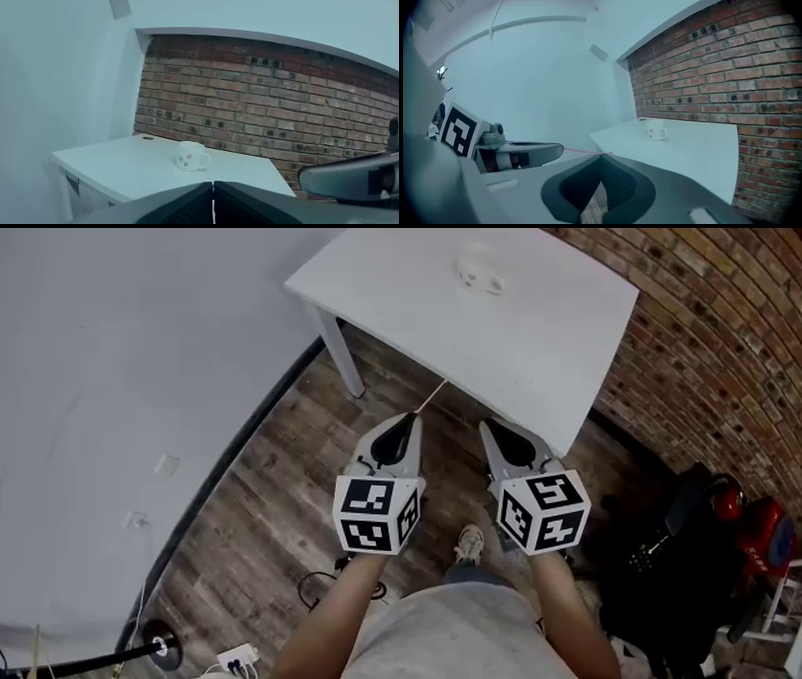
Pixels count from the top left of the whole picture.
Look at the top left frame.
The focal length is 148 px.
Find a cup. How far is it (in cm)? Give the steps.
Pixel: (192, 156)
Edge pixels: (174, 156), (211, 156)
Size in pixels = 211 - 174 = 37 px
Real size ≈ 12.9 cm
Depth = focal length × real size / size in pixels = 148 × 12.9 / 37 = 51.6 cm
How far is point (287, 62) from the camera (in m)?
0.80
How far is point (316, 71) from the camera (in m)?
0.77
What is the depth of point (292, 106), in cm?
79.1
